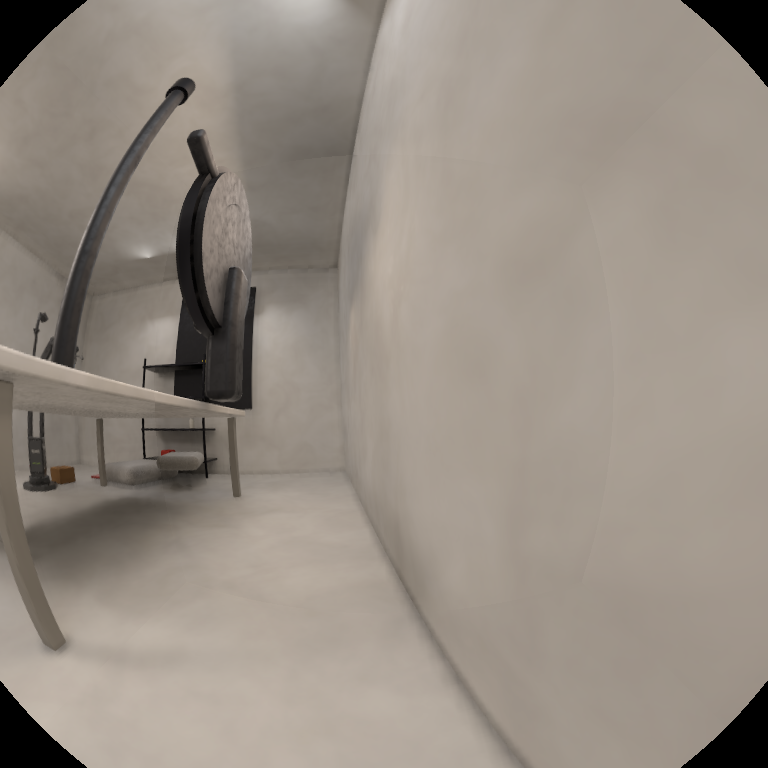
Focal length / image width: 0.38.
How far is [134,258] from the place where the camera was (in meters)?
2.532

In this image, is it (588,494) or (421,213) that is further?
(421,213)

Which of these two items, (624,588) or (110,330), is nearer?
(624,588)

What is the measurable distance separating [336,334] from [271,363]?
906 mm

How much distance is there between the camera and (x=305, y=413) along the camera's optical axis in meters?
3.457

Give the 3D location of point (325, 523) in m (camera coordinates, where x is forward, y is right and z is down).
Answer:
(1.519, -0.334, 0.797)

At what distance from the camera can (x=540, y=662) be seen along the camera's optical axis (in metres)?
0.193

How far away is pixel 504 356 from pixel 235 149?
102.01 inches

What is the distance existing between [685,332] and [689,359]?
0.017 m

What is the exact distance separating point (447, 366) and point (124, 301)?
4977 millimetres

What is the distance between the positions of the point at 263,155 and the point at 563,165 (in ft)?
8.347

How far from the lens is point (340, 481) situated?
2.784m

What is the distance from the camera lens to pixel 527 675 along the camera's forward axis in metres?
0.203

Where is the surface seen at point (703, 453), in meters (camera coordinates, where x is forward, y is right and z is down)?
(0.095, 0.192, 0.042)

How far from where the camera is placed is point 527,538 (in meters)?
0.268

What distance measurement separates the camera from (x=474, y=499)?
1.299ft

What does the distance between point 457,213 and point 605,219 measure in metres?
0.287

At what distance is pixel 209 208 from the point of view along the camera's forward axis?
1016 mm

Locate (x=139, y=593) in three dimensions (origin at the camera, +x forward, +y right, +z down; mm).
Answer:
(545, -816, 699)

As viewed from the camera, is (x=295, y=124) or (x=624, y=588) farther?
(x=295, y=124)

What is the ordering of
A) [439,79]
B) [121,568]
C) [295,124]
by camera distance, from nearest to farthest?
[439,79] → [121,568] → [295,124]

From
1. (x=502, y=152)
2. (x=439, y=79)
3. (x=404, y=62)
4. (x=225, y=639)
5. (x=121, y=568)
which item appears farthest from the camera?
(x=121, y=568)

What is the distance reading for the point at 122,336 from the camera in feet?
9.941
